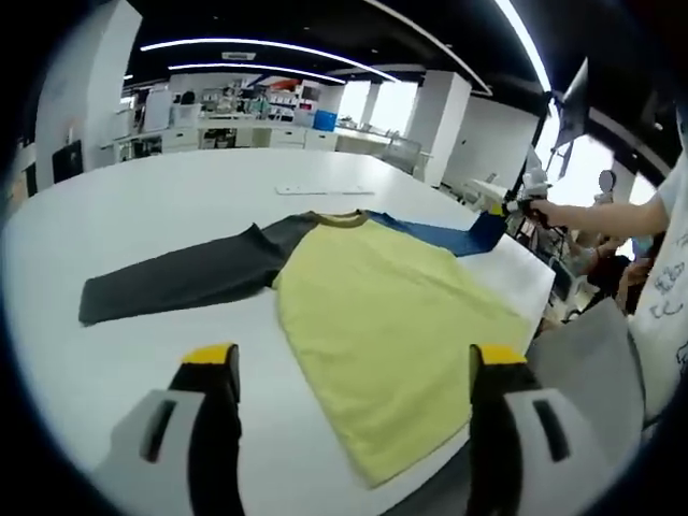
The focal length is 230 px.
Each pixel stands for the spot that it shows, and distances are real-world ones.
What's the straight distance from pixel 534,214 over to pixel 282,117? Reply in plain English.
Just about 6461 mm.
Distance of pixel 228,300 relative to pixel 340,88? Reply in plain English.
Close to 7510 mm.
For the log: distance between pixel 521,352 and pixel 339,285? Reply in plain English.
Somewhere around 306 mm.
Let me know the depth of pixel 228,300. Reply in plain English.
That's 234 mm.
